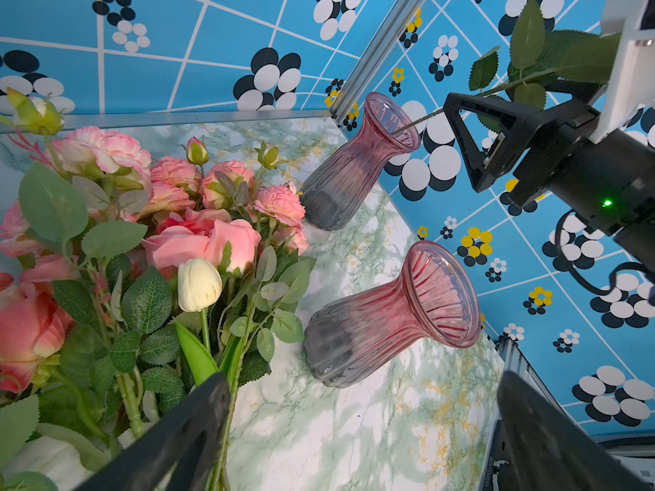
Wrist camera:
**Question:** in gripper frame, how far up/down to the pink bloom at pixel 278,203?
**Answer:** down: 3.8 centimetres

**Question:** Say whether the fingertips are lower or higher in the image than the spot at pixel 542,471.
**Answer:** higher

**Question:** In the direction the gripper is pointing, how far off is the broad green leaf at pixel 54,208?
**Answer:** ~12.9 centimetres

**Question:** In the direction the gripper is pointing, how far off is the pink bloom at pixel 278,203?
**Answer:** ~25.9 centimetres

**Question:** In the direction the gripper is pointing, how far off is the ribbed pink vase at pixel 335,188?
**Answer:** ~36.6 centimetres

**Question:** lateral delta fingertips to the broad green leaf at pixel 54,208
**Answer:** left: 22.9 centimetres

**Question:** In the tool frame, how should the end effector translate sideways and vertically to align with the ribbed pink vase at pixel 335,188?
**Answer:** left: 3.6 centimetres, down: 5.6 centimetres

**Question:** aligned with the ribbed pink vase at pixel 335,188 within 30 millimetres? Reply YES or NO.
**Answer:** NO

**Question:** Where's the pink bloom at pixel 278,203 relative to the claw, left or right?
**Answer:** left

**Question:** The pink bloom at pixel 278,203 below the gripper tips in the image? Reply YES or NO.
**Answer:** NO

